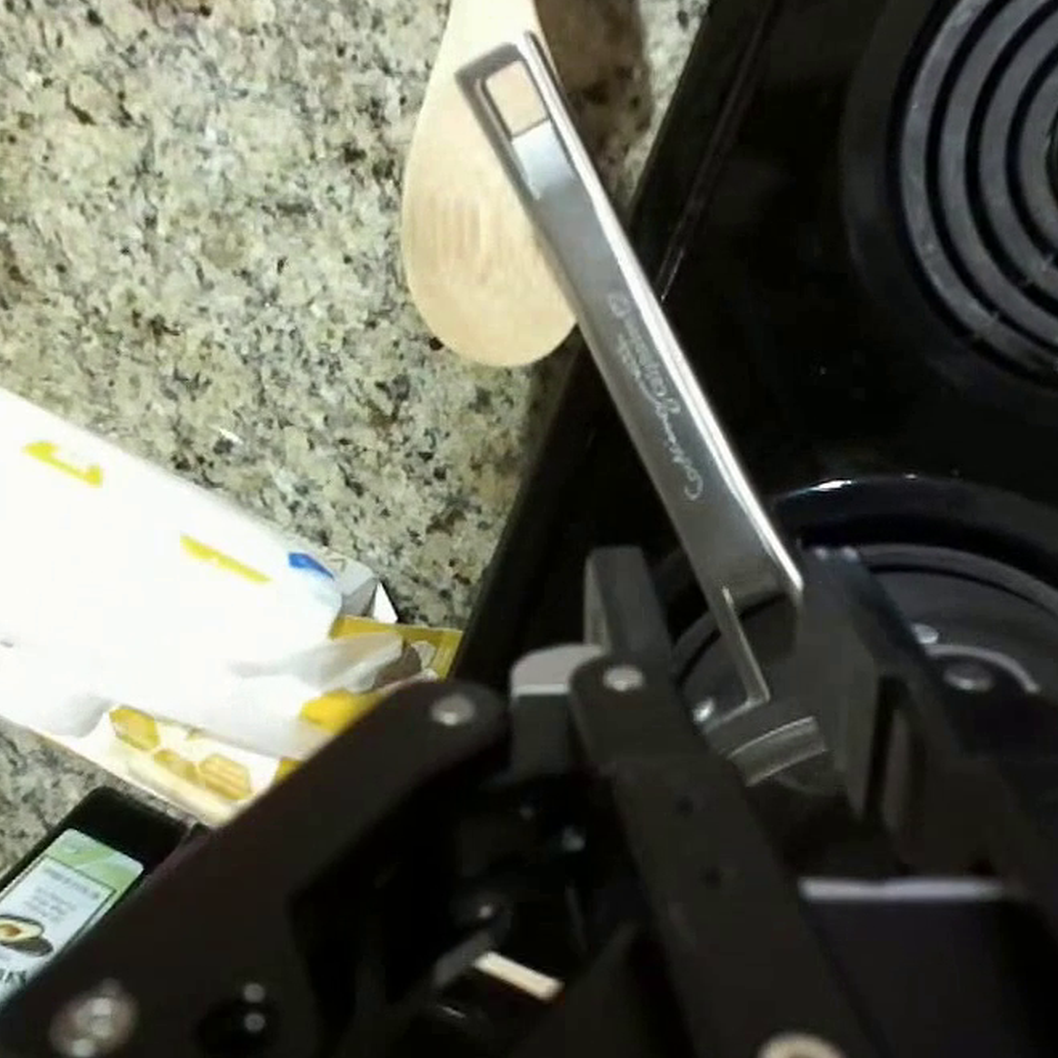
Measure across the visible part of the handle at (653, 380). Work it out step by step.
Actual span ≈ 15.9 cm
Edges: (497, 48), (758, 602)
Span in pixels = √((758 − 497)² + (602 − 48)²) = 612 px
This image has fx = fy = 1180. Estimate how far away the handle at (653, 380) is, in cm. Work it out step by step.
Distance from the camera = focal length × actual span ÷ span in pixels = 1180 × 15.9 ÷ 612 = 30.7 cm
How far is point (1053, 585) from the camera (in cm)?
40.6
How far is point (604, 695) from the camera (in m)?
0.12
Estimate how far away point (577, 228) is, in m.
0.30
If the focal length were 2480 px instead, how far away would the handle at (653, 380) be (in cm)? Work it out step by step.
Distance from the camera = focal length × actual span ÷ span in pixels = 2480 × 15.9 ÷ 612 = 64.4 cm
